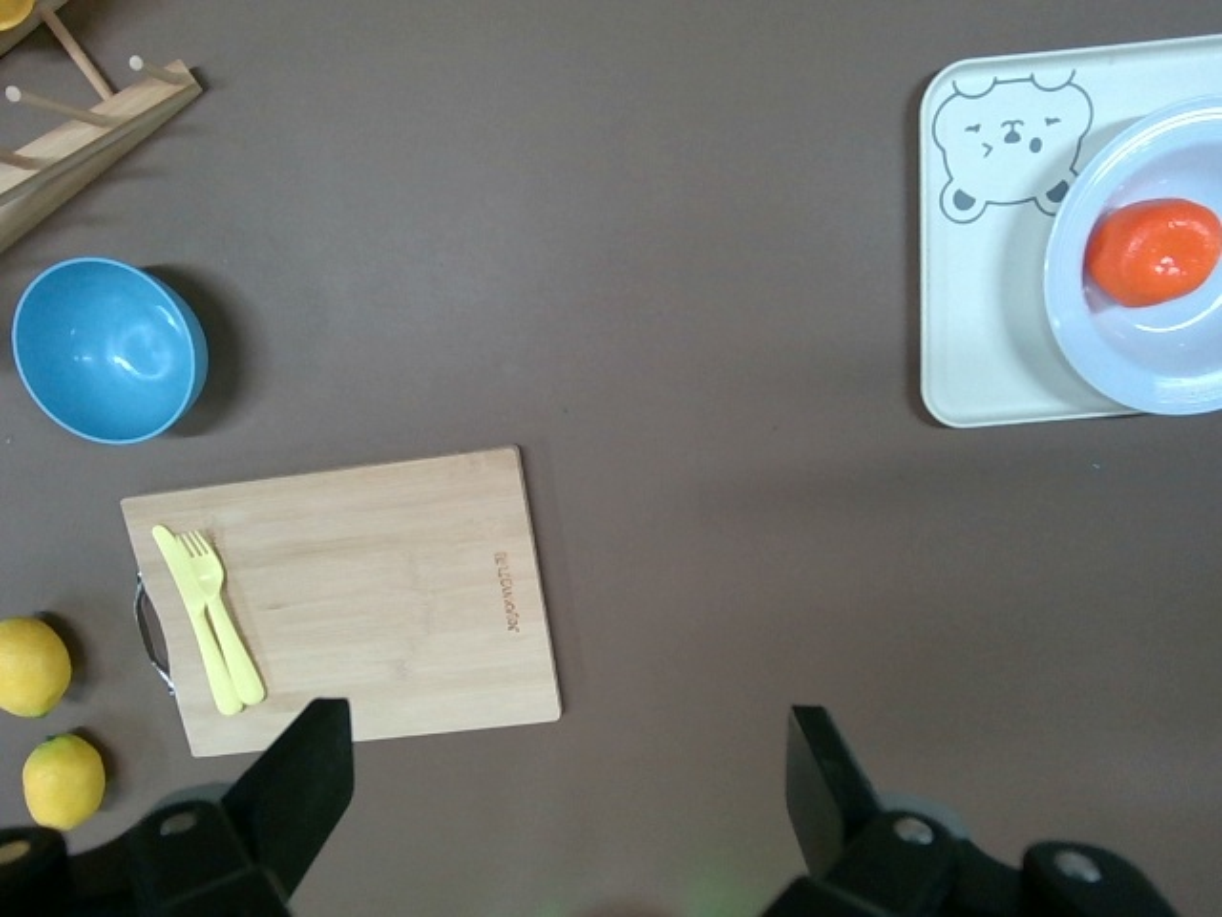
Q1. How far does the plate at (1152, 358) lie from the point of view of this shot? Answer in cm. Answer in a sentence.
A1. It's 57.3 centimeters away.

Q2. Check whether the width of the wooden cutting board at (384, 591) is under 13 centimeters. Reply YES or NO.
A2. NO

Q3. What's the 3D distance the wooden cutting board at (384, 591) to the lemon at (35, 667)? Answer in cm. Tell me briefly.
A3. Roughly 29.1 centimeters in a straight line.

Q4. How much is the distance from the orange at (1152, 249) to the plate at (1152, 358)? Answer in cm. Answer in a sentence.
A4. I'd say 10.7 centimeters.

